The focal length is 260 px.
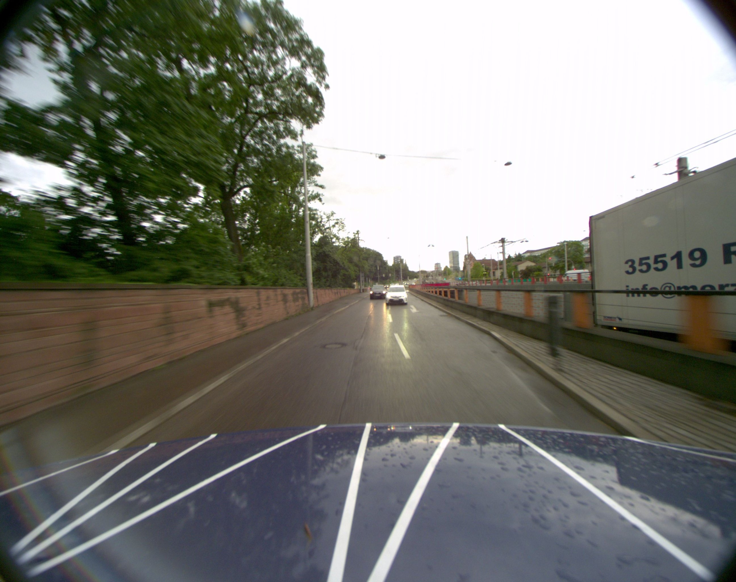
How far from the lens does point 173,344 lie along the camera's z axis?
18.1 ft

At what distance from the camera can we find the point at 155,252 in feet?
27.5

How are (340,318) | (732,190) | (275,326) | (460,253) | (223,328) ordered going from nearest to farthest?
(732,190) → (223,328) → (275,326) → (340,318) → (460,253)

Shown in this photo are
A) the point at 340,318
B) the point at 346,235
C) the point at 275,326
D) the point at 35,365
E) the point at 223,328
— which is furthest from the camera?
the point at 346,235

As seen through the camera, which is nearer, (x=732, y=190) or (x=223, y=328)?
(x=732, y=190)

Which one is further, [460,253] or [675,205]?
[460,253]

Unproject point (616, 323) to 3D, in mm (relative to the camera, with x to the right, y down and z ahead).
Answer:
(5874, 711, 6154)

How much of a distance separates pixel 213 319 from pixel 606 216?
10421mm

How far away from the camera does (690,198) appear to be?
4.61 meters

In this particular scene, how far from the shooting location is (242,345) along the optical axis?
7717 millimetres

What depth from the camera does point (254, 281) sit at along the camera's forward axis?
11.9 m

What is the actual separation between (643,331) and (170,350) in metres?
10.0

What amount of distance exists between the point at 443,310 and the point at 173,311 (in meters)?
12.9

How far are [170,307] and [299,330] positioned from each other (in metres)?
4.88

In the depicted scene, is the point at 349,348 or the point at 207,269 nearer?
the point at 349,348

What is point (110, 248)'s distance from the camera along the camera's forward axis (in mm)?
8086

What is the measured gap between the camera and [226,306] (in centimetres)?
776

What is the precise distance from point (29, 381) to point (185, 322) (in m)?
2.84

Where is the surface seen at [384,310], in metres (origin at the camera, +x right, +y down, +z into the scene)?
(0.99, 1.12, 17.74)

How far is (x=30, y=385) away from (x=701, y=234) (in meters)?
10.1

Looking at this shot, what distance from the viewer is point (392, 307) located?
19567 millimetres

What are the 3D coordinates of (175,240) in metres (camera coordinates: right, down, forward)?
(-6.93, -1.89, 9.23)

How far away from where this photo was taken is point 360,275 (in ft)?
161
